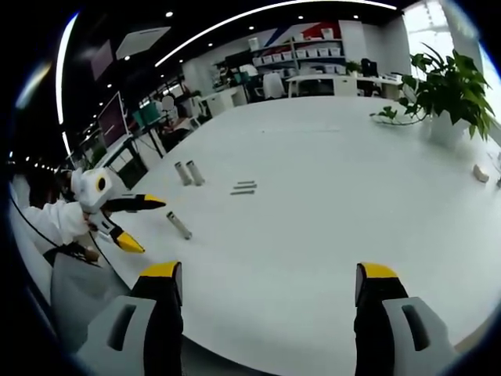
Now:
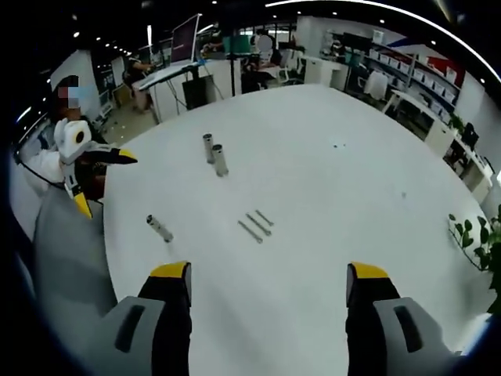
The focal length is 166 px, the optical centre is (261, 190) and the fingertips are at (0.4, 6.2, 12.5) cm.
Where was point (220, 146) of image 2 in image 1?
[191, 161]
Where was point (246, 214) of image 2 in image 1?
[233, 187]
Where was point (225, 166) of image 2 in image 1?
[200, 177]
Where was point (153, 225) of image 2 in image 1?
[172, 219]
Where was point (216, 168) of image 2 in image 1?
[195, 182]
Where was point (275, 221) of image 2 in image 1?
[254, 179]
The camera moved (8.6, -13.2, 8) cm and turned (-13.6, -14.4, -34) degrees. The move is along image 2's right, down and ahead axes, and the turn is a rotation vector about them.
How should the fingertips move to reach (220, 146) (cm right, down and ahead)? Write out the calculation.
Match in image 1: (191, 161)
Lens distortion: small
Without the rotation = (191, 161) rotated by (13.6, 14.4, 34) degrees = (270, 98)
Shift in x = 270 - 220 = 50 px
Pixels from centre = 270 - 261 = 9 px
Depth = (focal length * move right - pixels from centre * move ahead) / shift = (166 * 8.6 - 9 * 8) / 50 = (1427.6 - 72) / 50 = 1355.6 / 50 = 27.1 cm
Right of the camera ≈ -7.1 cm
Down from the camera ≈ -7.7 cm
Offset = (right, down, depth) - fingertips = (-7.1, -7.7, 27.1) - (0.4, 6.2, 12.5) = (-7.5, -13.9, 14.6) cm
Between the fingers? no
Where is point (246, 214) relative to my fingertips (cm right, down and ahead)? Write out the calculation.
Match in image 1: (233, 187)
Lens distortion: small
Without the rotation = (233, 187) rotated by (13.6, 14.4, 34) degrees = (291, 145)
Shift in y = 145 - 214 = -69 px
Pixels from centre = 145 - 190 = -45 px
Depth = (focal length * move down - pixels from centre * move ahead) / shift = (166 * (-13.2) - (-45) * 8) / (-69) = (-2191.2 - (-360)) / (-69) = -1831.2 / (-69) = 26.5 cm
Right of the camera = (x - centre x) * depth / focal length = (246 - 261) * 26.5 / 166 = -2.4 cm
Down from the camera = (y - centre y) * depth / focal length = (214 - 190) * 26.5 / 166 = 3.8 cm
Offset = (right, down, depth) - fingertips = (-2.4, 3.8, 26.5) - (0.4, 6.2, 12.5) = (-2.8, -2.4, 14.0) cm
Between the fingers? no
